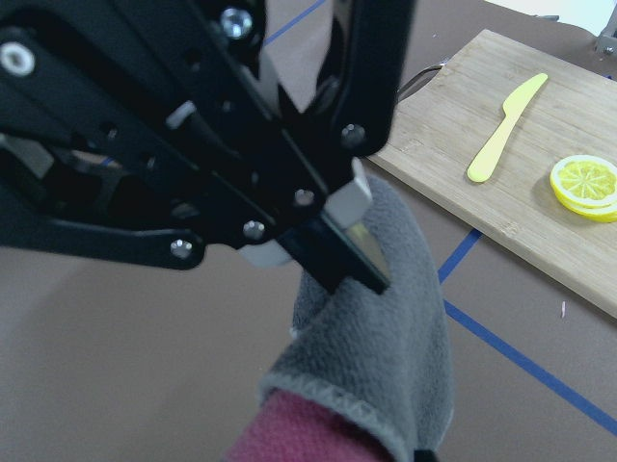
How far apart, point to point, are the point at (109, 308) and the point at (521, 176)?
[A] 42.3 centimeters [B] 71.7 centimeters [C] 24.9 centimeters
A
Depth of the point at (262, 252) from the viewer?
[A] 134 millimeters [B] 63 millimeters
A
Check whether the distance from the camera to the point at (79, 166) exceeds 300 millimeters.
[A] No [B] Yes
A
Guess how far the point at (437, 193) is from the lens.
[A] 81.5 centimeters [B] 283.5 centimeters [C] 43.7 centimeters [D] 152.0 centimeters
C
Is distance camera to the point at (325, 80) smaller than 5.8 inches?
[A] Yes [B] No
A
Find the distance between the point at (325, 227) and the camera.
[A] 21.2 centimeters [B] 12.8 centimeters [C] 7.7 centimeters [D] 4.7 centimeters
B
